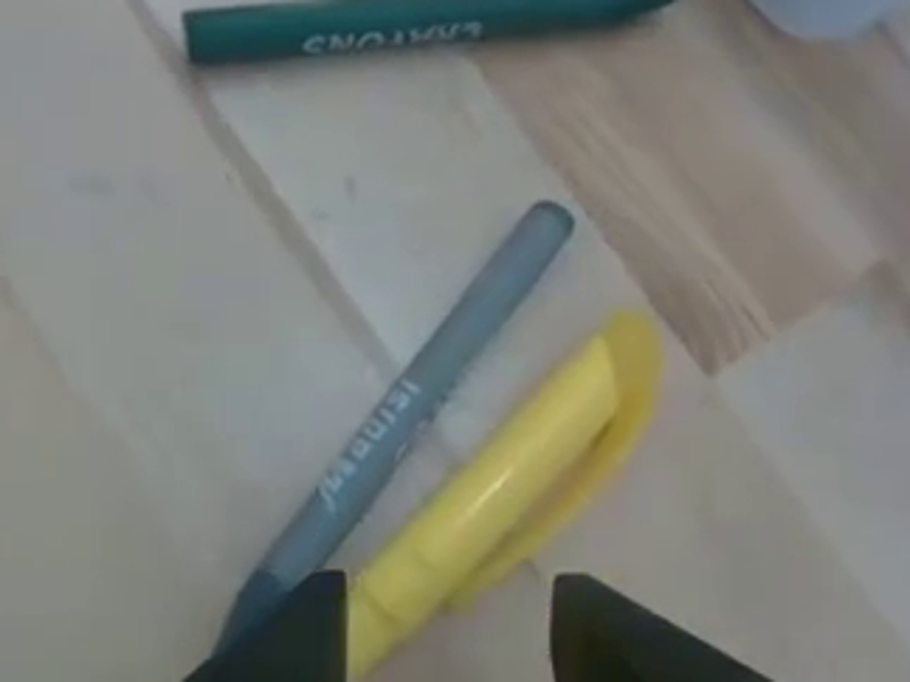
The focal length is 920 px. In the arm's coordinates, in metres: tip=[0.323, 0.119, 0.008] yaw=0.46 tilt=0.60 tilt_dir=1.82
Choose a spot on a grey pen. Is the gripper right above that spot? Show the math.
Grey pen: pixel (350, 486)
Going straight down, the gripper lands at: (419, 616)
Offset right in the image ≈ -0.009 m
Offset up in the image ≈ 0.019 m
Image right, in the arm's axes = (cos(yaw), sin(yaw)) = (cos(0.46), sin(0.46)) = (0.896, 0.444)
Image up, in the arm's axes = (-sin(yaw), cos(yaw)) = (-0.444, 0.896)
Move = offset right × image right + offset up × image up = -0.009 × (0.896, 0.444) + 0.019 × (-0.444, 0.896) = (-0.017, 0.013) m
New position = tip + move = (0.323, 0.119) + (-0.017, 0.013) = (0.306, 0.132) m
Length of the move = √((-0.017)² + 0.013²) = 0.021 m
Lined up (within 0.02 m)? 0.021 ≥ 0.02, so no
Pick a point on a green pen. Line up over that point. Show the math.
Green pen: pixel (595, 4)
Going straight down, the gripper lands at: (419, 616)
Offset right in the image ≈ 0.033 m
Offset up in the image ≈ 0.107 m
Image right, in the arm's axes = (cos(yaw), sin(yaw)) = (cos(0.46), sin(0.46)) = (0.896, 0.444)
Image up, in the arm's axes = (-sin(yaw), cos(yaw)) = (-0.444, 0.896)
Move = offset right × image right + offset up × image up = 0.033 × (0.896, 0.444) + 0.107 × (-0.444, 0.896) = (-0.018, 0.111) m
New position = tip + move = (0.323, 0.119) + (-0.018, 0.111) = (0.305, 0.230) m
Length of the move = √((-0.018)² + 0.111²) = 0.112 m
Lined up before moving (within 0.02 m)? 0.112 ≥ 0.02, so no
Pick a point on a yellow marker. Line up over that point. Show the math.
Yellow marker: pixel (483, 528)
Going straight down, the gripper lands at: (419, 616)
Offset right in the image ≈ 0.009 m
Offset up in the image ≈ 0.013 m
Image right, in the arm's axes = (cos(yaw), sin(yaw)) = (cos(0.46), sin(0.46)) = (0.896, 0.444)
Image up, in the arm's axes = (-sin(yaw), cos(yaw)) = (-0.444, 0.896)
Move = offset right × image right + offset up × image up = 0.009 × (0.896, 0.444) + 0.013 × (-0.444, 0.896) = (0.002, 0.016) m
New position = tip + move = (0.323, 0.119) + (0.002, 0.016) = (0.325, 0.135) m
Length of the move = √(0.002² + 0.016²) = 0.016 m
Lined up before moving (within 0.02 m)? 0.016 < 0.02, so yes
